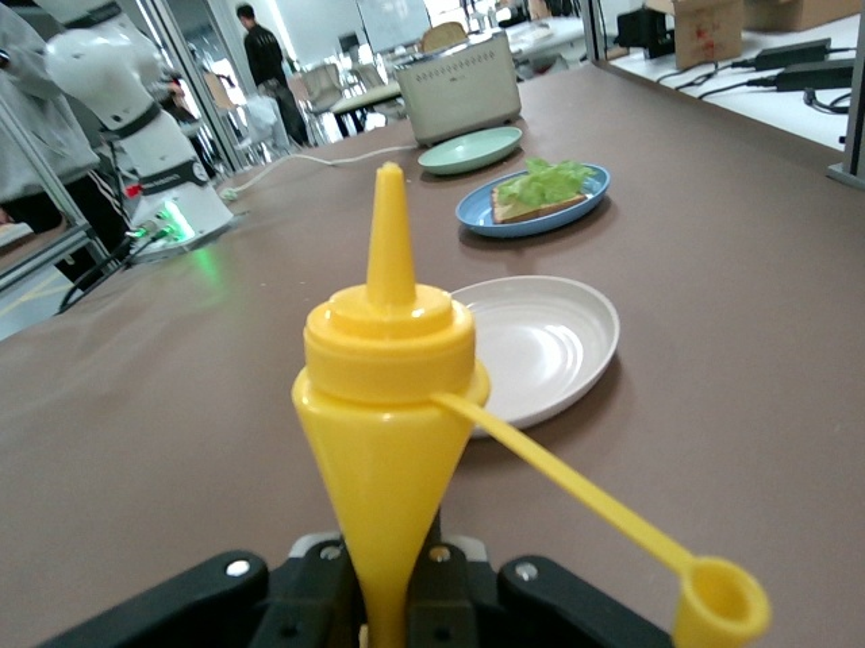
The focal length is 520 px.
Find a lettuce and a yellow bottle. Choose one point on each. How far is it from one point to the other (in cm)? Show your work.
Lettuce: pixel (548, 182), depth ≈ 64.1 cm
Yellow bottle: pixel (388, 343), depth ≈ 10.6 cm
Difference in the image plane ≈ 23.2 cm
Depth difference = 64.1 - 10.6 = 53.5 cm
Distance = √(difference in the image plane² + depth difference²) = √(23.2² + 53.5²) = 58.3 cm
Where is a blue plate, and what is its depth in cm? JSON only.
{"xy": [476, 208], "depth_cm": 71.1}
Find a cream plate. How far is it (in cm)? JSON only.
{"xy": [548, 330], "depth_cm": 43.8}
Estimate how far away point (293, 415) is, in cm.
45.2
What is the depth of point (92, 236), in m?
1.88
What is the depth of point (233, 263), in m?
0.86
